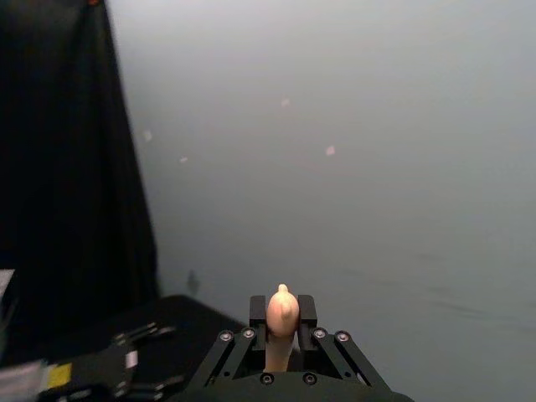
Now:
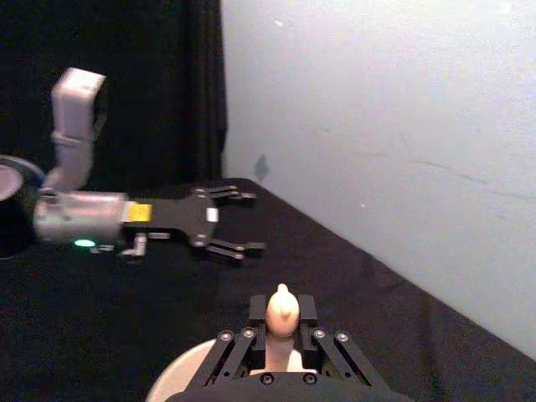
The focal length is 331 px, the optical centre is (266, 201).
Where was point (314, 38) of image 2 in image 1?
[212, 171]
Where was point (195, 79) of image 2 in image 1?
[119, 212]
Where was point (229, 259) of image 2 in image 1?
[152, 400]
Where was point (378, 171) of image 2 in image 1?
[285, 274]
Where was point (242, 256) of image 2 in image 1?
[163, 394]
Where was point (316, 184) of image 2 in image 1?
[241, 292]
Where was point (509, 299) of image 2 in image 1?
[405, 367]
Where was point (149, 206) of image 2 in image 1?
[69, 366]
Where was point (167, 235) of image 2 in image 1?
[88, 392]
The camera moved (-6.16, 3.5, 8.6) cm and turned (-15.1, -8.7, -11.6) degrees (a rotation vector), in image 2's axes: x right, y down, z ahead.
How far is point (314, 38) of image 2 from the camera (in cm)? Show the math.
In image 1: (212, 171)
Lens distortion: small
Corrected for the turn = (212, 171) rotated by (15.1, 8.7, 11.6) degrees = (278, 74)
Shift in x = 278 - 314 = -36 px
Pixels from centre = 278 - 266 = 12 px
Depth = (focal length * move right - pixels from centre * move ahead) / shift = (331 * (-6.16) - 12 * 8.6) / (-36) = (-2038.96 - 103.2) / (-36) = -2142.16 / (-36) = 59.5 cm
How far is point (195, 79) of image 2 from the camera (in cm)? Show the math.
In image 1: (119, 212)
Lens distortion: small
Corrected for the turn = (119, 212) rotated by (15.1, 8.7, 11.6) degrees = (181, 101)
Shift in y = 101 - 79 = 22 px
Pixels from centre = 101 - 201 = -100 px
Depth = (focal length * move down - pixels from centre * move ahead) / shift = (331 * 3.5 - (-100) * 8.6) / 22 = (1158.5 - (-860)) / 22 = 2018.5 / 22 = 91.8 cm
